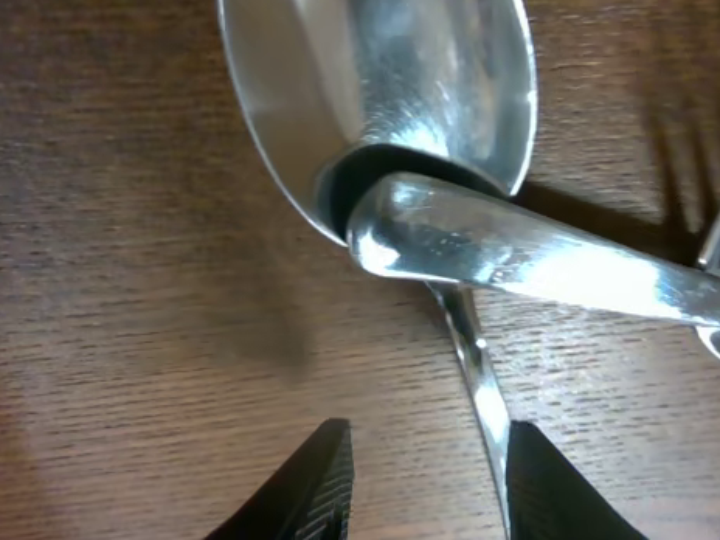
Lining up with the long metal handle at [433, 231] — what's the left/right and up/down move for the gripper? No need to be exact.
Answer:
Right by 0 cm, up by 4 cm.
